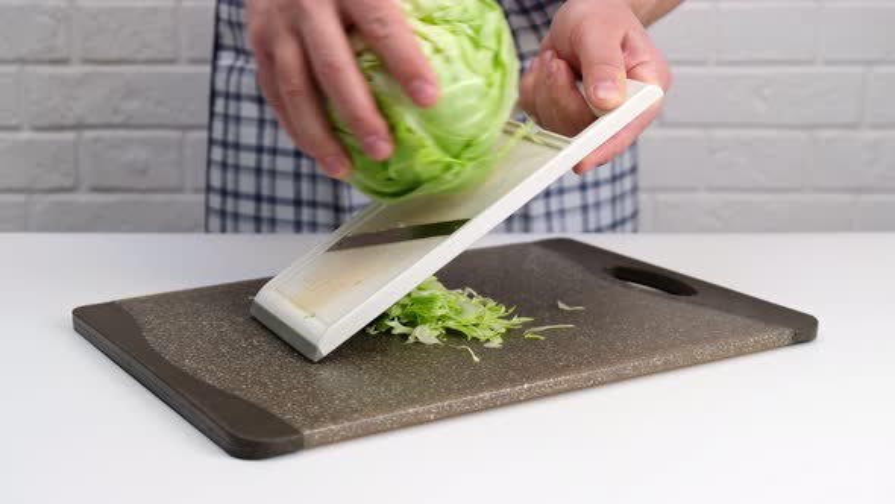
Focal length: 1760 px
camera depth of the spot at (408,401) (inches) ... 38.8
the cutting board handle hole located at (651,281) depth (from camera) (inches) ... 50.3
distance from the cutting board handle hole located at (651,281) to the mandoline slicer located at (419,239) (inches) ... 9.7
lens-to-dark speckled cutting board located at (427,380) distance (inches) ... 40.2
the spot at (254,185) compared to the mandoline slicer located at (419,239), nearer ... mandoline slicer located at (419,239)
the spot at (254,185) / the dark speckled cutting board located at (427,380) distance (inches) ... 24.3
